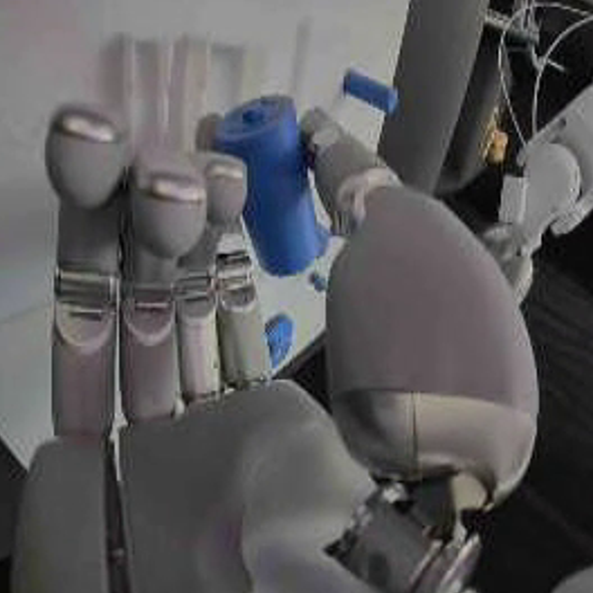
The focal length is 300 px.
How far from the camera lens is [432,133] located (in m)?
0.474

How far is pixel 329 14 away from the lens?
0.541 feet

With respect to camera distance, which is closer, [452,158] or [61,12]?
[61,12]

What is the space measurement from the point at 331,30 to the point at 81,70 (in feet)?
0.532

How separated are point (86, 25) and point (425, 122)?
1.546ft

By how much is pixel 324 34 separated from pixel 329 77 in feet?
0.092

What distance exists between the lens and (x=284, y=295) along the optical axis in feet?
1.034

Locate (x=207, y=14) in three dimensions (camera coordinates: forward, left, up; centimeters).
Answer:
(11.3, 4.2, 10.7)

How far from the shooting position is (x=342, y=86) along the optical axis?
8.34 inches

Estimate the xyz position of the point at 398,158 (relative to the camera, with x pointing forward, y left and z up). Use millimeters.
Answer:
(399, -149, 152)

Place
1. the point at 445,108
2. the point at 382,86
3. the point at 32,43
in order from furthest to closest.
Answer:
the point at 445,108 > the point at 382,86 > the point at 32,43

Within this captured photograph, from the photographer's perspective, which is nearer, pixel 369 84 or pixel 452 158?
pixel 369 84

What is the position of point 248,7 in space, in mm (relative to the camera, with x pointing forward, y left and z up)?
(125, 24, 119)

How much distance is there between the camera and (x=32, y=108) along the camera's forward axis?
8.1cm

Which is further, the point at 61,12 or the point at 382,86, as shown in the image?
the point at 382,86

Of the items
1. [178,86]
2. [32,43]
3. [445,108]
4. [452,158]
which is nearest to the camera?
[32,43]

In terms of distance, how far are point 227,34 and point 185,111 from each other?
40 mm

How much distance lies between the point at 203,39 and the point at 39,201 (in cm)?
10.1

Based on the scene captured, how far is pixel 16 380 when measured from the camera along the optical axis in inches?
5.09

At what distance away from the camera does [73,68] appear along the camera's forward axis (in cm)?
8.5

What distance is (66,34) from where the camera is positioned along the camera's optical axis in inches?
2.98

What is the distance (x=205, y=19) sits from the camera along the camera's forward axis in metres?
0.114

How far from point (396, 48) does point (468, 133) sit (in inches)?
46.57
